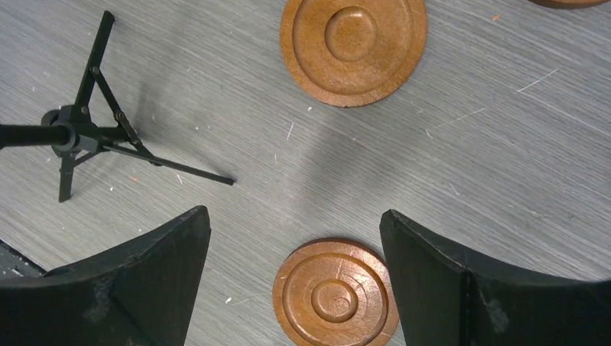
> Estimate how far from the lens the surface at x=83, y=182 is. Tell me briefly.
In this image, the depth of the surface at x=83, y=182 is roughly 31.4cm.
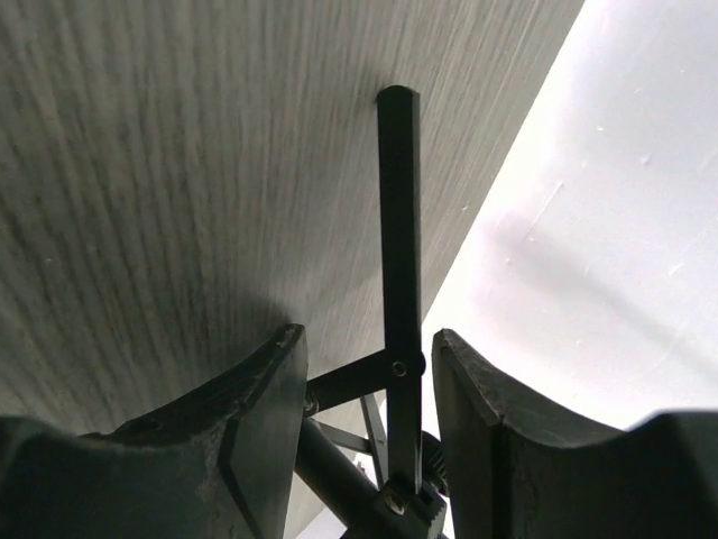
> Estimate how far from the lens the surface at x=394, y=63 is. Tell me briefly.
In this image, the depth of the surface at x=394, y=63 is roughly 9.3cm.
